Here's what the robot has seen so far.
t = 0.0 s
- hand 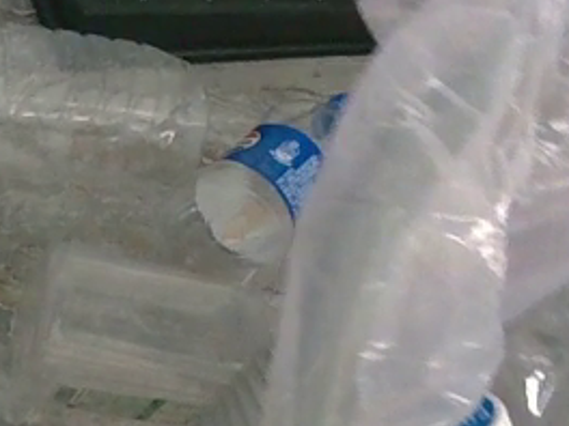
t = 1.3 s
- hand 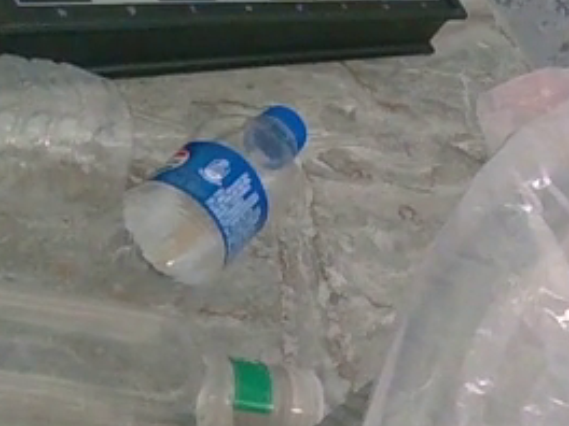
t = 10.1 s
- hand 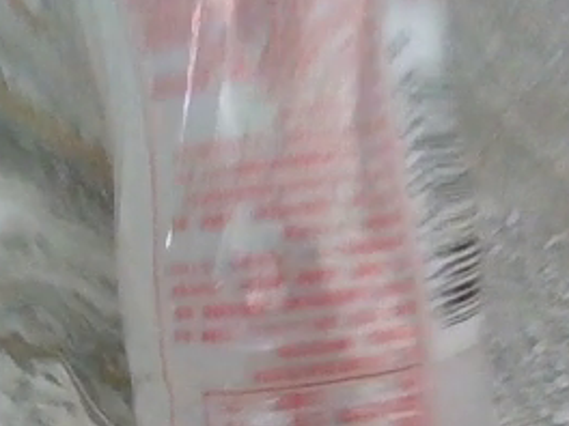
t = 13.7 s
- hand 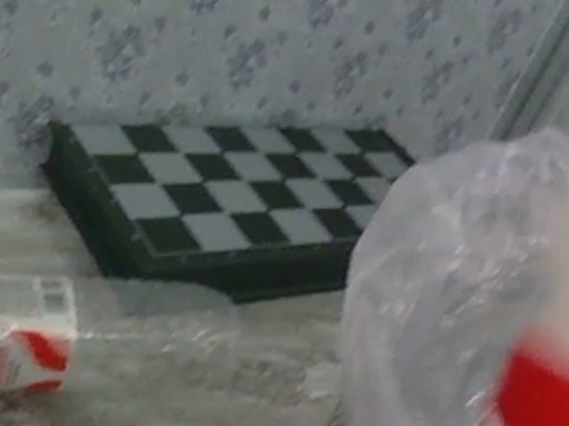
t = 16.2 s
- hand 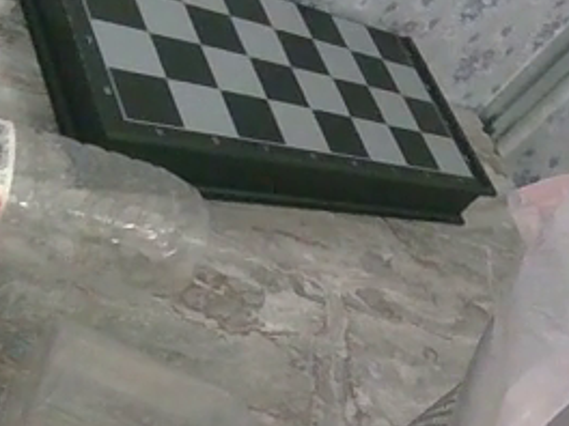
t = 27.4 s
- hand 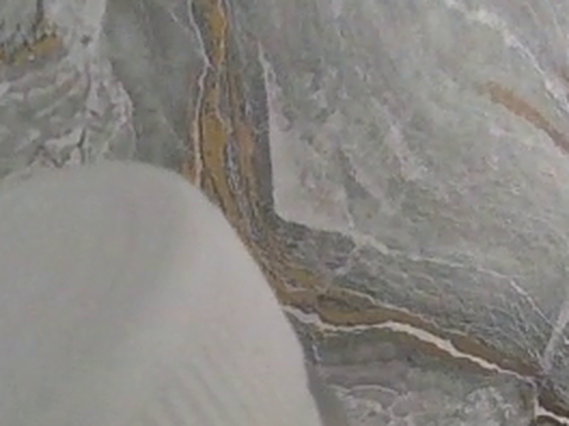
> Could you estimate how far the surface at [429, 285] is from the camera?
Approximately 0.140 m.
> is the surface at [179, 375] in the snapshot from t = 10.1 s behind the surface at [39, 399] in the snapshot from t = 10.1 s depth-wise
No
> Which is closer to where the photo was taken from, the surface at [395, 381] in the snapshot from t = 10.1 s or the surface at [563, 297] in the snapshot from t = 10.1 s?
The surface at [395, 381] in the snapshot from t = 10.1 s, it seems.
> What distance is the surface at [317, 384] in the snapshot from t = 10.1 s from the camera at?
Roughly 0.090 m.
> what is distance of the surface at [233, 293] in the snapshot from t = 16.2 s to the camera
It's roughly 0.513 m from the lens.
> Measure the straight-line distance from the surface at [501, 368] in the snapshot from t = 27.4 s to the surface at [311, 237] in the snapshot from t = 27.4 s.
I'd say 0.056 m.
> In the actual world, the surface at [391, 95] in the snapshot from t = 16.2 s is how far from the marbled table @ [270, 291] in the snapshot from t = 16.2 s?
Roughly 0.237 m in a straight line.
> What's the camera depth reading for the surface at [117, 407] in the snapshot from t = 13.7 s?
About 0.515 m.
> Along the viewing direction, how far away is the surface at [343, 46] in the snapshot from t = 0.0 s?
Maybe 0.564 m.
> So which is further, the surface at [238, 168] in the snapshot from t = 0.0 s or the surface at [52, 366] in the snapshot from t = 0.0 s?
My answer is the surface at [238, 168] in the snapshot from t = 0.0 s.
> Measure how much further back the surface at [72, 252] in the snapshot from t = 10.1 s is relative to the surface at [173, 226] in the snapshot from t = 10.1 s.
0.057 m more distance.
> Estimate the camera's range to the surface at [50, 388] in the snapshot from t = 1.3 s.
Around 0.318 m.
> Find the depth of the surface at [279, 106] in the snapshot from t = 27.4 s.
Looks like 0.117 m.
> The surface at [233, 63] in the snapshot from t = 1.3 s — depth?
The surface at [233, 63] in the snapshot from t = 1.3 s sits about 0.535 m away.
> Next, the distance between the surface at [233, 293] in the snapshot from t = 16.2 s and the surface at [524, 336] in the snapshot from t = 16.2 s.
I get 0.404 m.
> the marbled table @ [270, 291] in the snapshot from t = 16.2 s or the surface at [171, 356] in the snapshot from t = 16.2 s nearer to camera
It's the surface at [171, 356] in the snapshot from t = 16.2 s.
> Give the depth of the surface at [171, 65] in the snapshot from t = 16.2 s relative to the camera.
It's 0.548 m away.
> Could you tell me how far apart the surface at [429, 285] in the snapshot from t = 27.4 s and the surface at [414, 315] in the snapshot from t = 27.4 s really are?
Just about 0.006 m.
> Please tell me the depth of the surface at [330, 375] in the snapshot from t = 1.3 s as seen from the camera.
Estimated at 0.452 m.
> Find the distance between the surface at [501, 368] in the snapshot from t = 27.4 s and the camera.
Close to 0.156 m.
